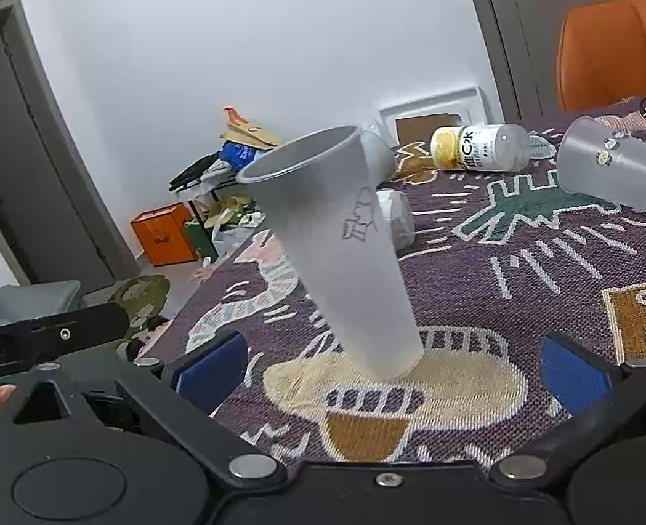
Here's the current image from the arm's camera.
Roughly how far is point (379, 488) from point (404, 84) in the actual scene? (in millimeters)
Around 1904 millimeters, point to point.
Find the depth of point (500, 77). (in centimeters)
160.2 centimeters, roughly.
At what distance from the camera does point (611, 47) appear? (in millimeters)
Point (611, 47) sits about 697 millimeters away.
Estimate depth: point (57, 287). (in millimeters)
1500 millimeters.
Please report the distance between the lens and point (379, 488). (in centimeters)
About 5.6 centimeters.
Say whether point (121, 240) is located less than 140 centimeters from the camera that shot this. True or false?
false
